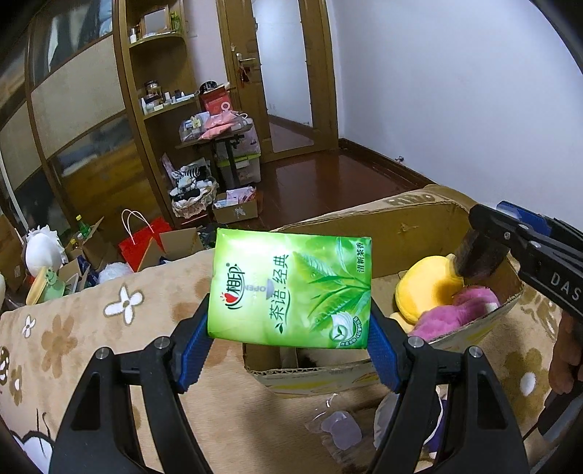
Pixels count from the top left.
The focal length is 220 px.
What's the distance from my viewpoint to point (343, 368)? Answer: 4.6 in.
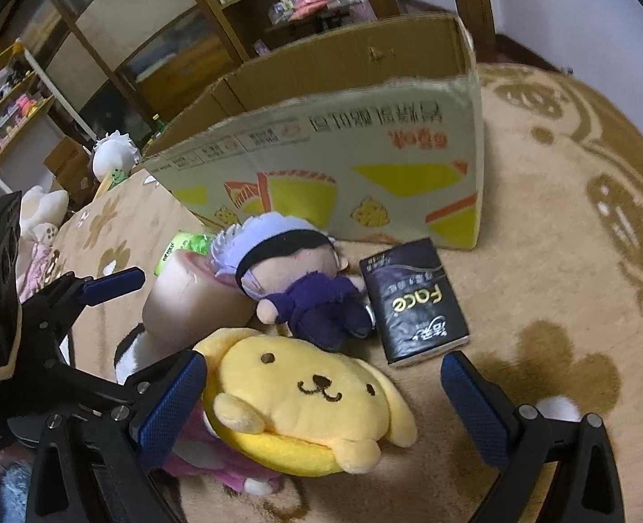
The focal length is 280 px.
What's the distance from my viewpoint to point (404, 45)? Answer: 6.4 in.
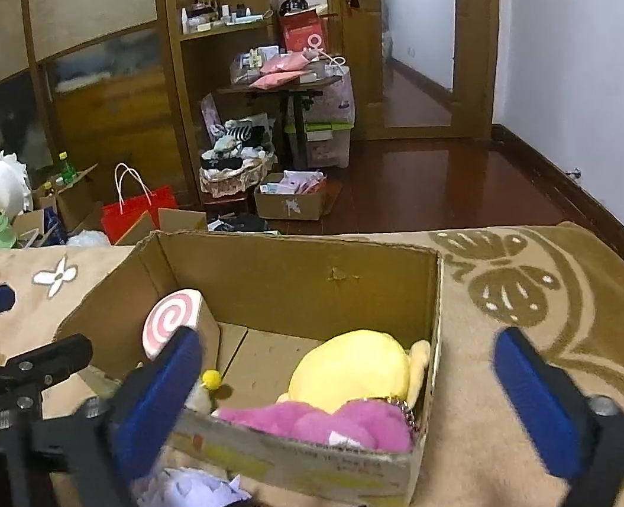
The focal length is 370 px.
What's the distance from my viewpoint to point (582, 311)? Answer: 11.7 in.
